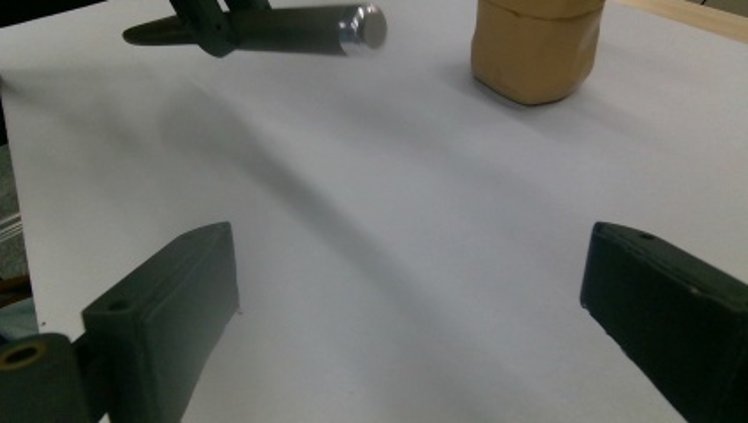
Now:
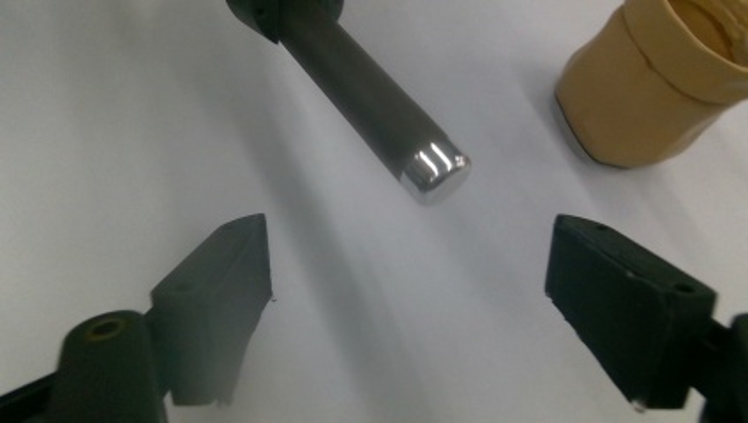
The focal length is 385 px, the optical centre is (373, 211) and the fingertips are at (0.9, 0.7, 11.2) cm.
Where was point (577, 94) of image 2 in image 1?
[485, 63]
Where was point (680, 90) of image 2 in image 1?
[549, 19]
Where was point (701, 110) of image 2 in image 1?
[577, 25]
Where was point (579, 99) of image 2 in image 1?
[489, 66]
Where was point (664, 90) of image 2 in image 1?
[537, 25]
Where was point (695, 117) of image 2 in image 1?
[578, 32]
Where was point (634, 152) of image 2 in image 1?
[552, 82]
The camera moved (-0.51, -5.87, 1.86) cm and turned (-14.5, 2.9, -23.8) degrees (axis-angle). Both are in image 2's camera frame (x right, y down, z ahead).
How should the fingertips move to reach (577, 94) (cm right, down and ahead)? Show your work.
Same point in image 1: (485, 63)
Lens distortion: small
Without the rotation = (485, 63) rotated by (14.5, -2.9, 23.8) degrees = (553, 8)
Shift in y = 8 - 94 = -86 px
Pixels from centre = 8 - 211 = -203 px
Depth = (focal length * move down - pixels from centre * move ahead) / shift = (385 * (-5.87) - (-203) * 1.86) / (-86) = (-2259.95 - (-377.58)) / (-86) = -1882.37 / (-86) = 21.9 cm
Right of the camera = (x - centre x) * depth / focal length = (577 - 373) * 21.9 / 385 = 11.6 cm
Down from the camera = (y - centre y) * depth / focal length = (94 - 211) * 21.9 / 385 = -6.7 cm
From the fingertips = (right, down, depth) - fingertips = (11.6, -6.7, 21.9) - (0.9, 0.7, 11.2) = (10.7, -7.4, 10.7) cm
Between the fingers? no
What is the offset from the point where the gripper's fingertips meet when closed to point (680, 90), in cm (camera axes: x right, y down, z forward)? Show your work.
Same point in image 1: (549, 19)
Lens distortion: small
Without the rotation = (549, 19) rotated by (14.5, -2.9, 23.8) degrees = (640, -10)
Shift in y = -10 - 90 = -100 px
Pixels from centre = -10 - 211 = -221 px
Depth = (focal length * move down - pixels from centre * move ahead) / shift = (385 * (-5.87) - (-221) * 1.86) / (-100) = (-2259.95 - (-411.06)) / (-100) = -1848.89 / (-100) = 18.5 cm
Right of the camera ≈ 14.9 cm
Down from the camera ≈ -5.9 cm
From the fingertips = (right, down, depth) - fingertips = (14.9, -5.9, 18.5) - (0.9, 0.7, 11.2) = (14.0, -6.6, 7.3) cm
Between the fingers? no
